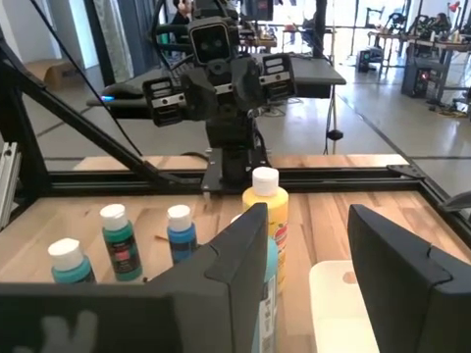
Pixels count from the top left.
Which direction in the camera image, left or right, would you advise sending the gripper so it ends up farther from the white cap at pixel (x=64, y=250)? Answer: Right.
If you crop this photo from the bottom edge upward, is the yellow bottle at pixel (x=267, y=192) the last of the two to be cut away, compared with the white cap at pixel (x=64, y=250)? Answer: Yes.
Which way, left or right, would I slide the gripper in a photo edit to move it away from the white cap at pixel (x=64, y=250)? Answer: Right.
If a line-scan sensor read this frame column by column starting from the right edge, which would it capture first, the yellow bottle at pixel (x=267, y=192) or the teal bottle at pixel (x=119, y=233)? Answer: The yellow bottle.
With the origin at the yellow bottle at pixel (x=267, y=192) and x increasing to the left in the image, is the teal bottle at pixel (x=119, y=233)'s x coordinate negative or positive? Answer: Positive.
